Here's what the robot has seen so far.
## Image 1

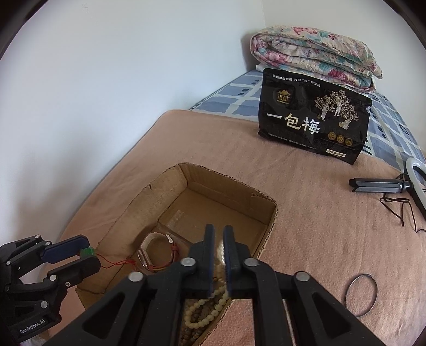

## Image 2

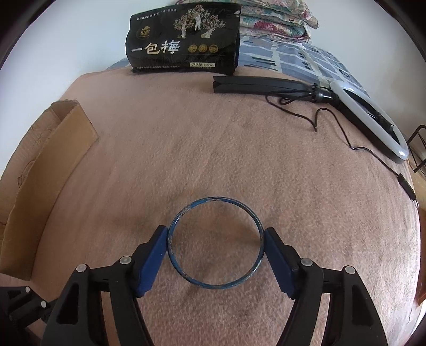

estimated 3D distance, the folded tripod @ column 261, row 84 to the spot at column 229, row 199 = 18.5 cm.
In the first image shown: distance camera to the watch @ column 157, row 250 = 22.0 cm.
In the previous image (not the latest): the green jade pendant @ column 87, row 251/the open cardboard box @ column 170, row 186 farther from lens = The open cardboard box.
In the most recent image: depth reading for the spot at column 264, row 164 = 15.6 cm.
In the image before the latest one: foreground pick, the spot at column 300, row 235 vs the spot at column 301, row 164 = The spot at column 300, row 235.
